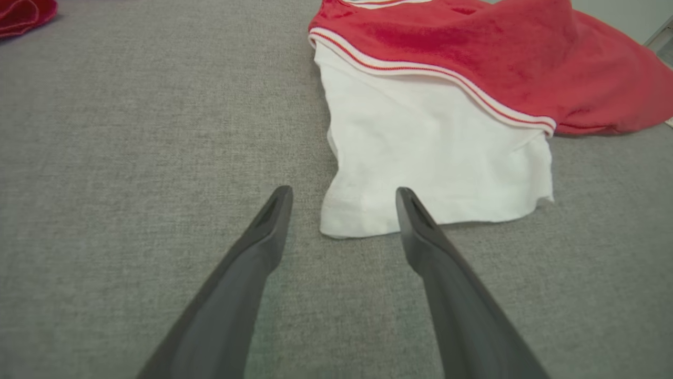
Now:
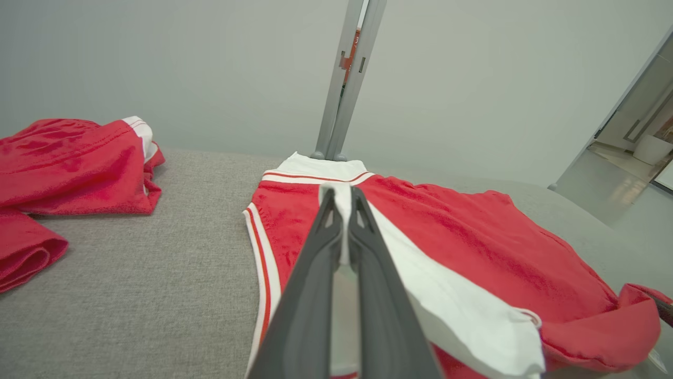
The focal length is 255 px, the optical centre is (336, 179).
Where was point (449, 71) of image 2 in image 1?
out of view
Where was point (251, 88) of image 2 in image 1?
out of view
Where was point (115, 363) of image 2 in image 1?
[103, 84]
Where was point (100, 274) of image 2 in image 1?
[91, 30]
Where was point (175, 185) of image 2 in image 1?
out of view
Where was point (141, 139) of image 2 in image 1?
out of view
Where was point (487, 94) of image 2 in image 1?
out of view
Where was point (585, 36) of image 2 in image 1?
out of view
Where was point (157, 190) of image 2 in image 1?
out of view
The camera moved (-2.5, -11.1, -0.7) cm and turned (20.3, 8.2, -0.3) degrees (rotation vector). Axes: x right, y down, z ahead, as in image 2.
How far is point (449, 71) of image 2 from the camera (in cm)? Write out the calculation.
Same point in image 1: out of view, so can't triangulate
Estimated depth ≈ 66.9 cm
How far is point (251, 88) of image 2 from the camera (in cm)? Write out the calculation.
Same point in image 1: out of view, so can't triangulate
Estimated depth ≈ 58.5 cm
